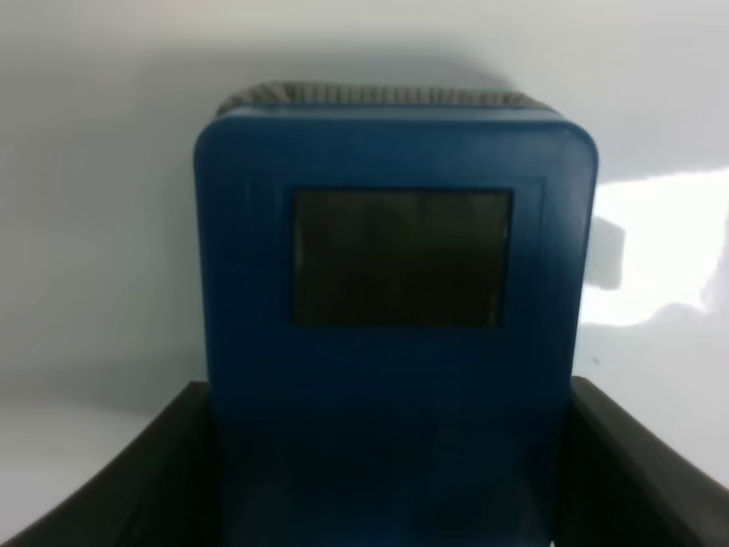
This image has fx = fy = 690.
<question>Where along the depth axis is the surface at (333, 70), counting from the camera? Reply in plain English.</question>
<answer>I'd estimate 12.8 centimeters.</answer>
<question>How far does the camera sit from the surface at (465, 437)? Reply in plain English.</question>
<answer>Depth: 10.5 centimeters.</answer>
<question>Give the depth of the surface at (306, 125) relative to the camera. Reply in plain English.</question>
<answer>Maybe 9.2 centimeters.</answer>
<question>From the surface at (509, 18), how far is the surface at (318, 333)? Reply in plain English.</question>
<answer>roughly 6.8 centimeters</answer>
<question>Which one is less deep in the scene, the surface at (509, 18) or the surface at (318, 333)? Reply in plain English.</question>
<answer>Closer: the surface at (318, 333)</answer>
